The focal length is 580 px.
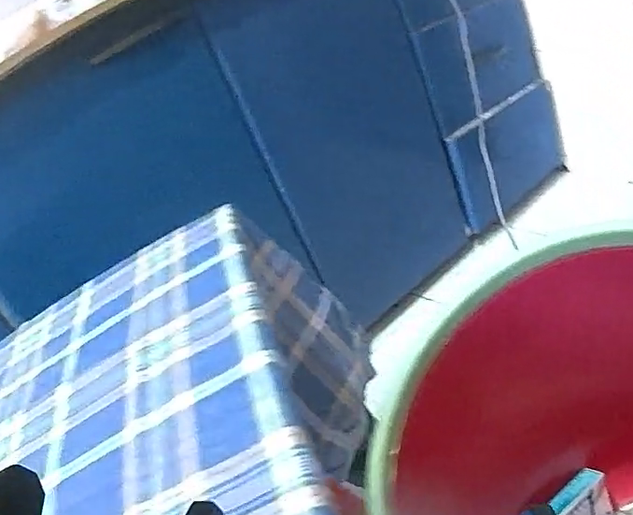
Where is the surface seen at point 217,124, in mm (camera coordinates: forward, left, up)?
(871, 155, 209)

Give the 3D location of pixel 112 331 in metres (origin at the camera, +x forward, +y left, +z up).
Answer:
(0.435, 0.163, -0.054)

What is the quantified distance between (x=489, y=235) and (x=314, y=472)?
45.32 inches

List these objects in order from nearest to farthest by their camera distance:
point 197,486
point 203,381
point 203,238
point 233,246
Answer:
point 197,486 < point 203,381 < point 233,246 < point 203,238

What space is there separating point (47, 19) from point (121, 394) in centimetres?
64.9

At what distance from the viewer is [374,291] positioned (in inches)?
44.91

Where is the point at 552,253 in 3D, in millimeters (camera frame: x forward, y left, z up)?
(315, -136, 5)

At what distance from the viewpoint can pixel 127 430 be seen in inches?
12.50

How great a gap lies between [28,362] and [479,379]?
1.267 feet

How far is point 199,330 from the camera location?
0.374 m

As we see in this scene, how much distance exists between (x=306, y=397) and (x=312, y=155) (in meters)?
0.555

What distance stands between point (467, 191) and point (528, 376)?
92.2 centimetres

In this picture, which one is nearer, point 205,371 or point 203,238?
point 205,371

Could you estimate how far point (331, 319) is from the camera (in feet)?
1.945

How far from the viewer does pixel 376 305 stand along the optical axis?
3.770 ft

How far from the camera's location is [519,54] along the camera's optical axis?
1244mm

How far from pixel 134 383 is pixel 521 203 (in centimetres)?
120.6

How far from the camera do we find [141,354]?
382 millimetres

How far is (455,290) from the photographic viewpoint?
119.7 cm

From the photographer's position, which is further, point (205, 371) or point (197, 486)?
point (205, 371)

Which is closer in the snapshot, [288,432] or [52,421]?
[288,432]

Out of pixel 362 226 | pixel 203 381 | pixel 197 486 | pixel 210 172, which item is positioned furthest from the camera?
pixel 362 226

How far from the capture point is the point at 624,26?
1.068 meters
